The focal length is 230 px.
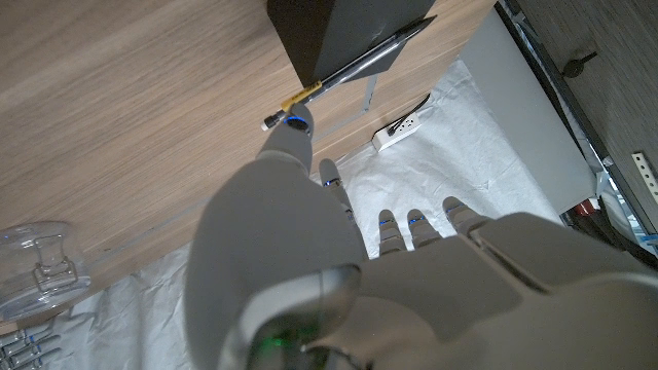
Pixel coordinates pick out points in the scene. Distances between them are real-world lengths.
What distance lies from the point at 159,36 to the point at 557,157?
6.604 feet

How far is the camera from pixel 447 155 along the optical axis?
745 mm

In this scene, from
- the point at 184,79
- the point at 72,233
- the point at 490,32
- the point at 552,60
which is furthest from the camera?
the point at 490,32

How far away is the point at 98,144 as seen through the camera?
22.3cm

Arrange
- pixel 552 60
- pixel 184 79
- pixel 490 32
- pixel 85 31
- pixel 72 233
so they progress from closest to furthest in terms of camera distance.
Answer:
pixel 85 31 → pixel 184 79 → pixel 72 233 → pixel 552 60 → pixel 490 32

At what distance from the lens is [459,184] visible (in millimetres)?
728

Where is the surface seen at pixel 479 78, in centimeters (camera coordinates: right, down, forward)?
(98.8, -71.6, 150.5)

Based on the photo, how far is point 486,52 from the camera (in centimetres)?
152.1

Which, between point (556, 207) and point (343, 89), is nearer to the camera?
point (343, 89)

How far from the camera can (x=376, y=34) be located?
15.6 centimetres

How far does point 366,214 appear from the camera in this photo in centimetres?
72.6

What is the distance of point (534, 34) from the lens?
1411mm

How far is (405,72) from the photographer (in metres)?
0.428

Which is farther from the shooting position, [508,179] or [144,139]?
[508,179]

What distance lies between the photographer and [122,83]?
0.182m

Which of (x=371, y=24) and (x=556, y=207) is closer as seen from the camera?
(x=371, y=24)

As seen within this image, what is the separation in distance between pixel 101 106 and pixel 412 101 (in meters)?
0.619

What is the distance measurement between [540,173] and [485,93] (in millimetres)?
578

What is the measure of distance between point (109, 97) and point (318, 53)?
7.00 inches

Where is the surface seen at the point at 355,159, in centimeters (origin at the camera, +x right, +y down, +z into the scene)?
(8.4, -11.3, 76.1)

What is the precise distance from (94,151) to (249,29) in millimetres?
193

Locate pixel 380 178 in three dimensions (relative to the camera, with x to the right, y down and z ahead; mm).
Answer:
(166, -55, 744)

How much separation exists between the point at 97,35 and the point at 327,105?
286 mm
